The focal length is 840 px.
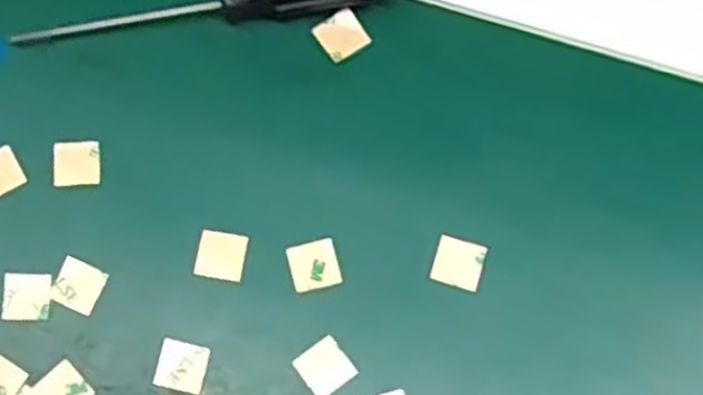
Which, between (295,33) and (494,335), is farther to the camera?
(295,33)

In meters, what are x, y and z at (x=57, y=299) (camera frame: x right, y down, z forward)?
(-0.096, 0.033, 0.267)

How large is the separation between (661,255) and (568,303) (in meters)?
0.036

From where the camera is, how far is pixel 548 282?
0.911ft

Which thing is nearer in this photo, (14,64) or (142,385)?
(142,385)

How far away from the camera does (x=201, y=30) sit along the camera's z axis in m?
0.300

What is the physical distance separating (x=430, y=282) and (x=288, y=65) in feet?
0.296

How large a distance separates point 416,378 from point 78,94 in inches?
5.89

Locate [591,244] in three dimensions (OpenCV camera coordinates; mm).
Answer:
(78, 16, 282)

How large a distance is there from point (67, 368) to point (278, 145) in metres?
0.101

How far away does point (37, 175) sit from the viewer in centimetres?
28.0

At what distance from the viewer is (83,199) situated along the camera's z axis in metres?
0.280

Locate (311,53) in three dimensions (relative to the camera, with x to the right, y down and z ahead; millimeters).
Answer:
(-14, -49, 299)

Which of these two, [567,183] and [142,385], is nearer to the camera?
[142,385]

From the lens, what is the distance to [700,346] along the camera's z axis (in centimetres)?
28.0

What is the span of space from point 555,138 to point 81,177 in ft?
0.527

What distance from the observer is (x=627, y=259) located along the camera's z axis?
0.928 ft

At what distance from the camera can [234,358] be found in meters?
0.265

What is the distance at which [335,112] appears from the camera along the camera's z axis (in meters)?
0.294

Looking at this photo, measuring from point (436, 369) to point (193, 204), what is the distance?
97 mm

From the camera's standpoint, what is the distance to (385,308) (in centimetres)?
27.3
